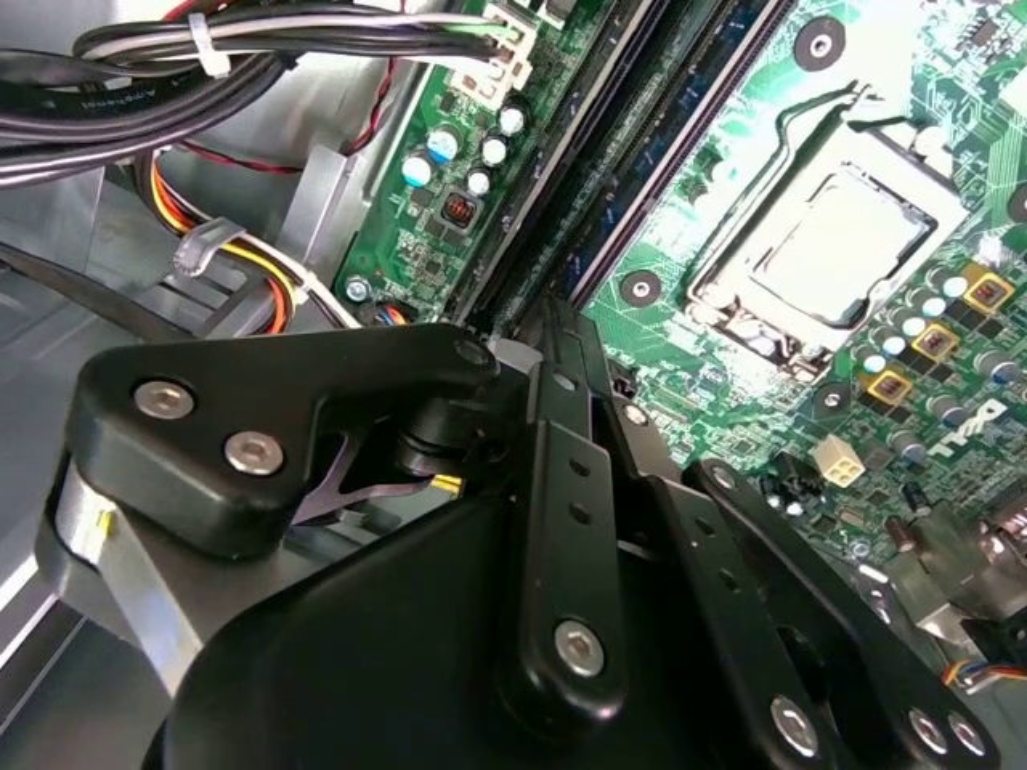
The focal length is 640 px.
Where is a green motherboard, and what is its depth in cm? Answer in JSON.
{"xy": [939, 64], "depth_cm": 15.3}
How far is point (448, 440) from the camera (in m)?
0.112
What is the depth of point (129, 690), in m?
0.178
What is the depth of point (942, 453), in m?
0.214
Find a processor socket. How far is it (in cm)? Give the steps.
Position in the image: (846, 212)
Opposite edges: (761, 355), (898, 125)
Apparent size = √((898 - 761)² + (355 - 125)²) = 268 px
Physical size ≈ 7.0 cm
Distance from the camera = focal length × physical size / apparent size = 640 × 7.0 / 268 = 16.7 cm
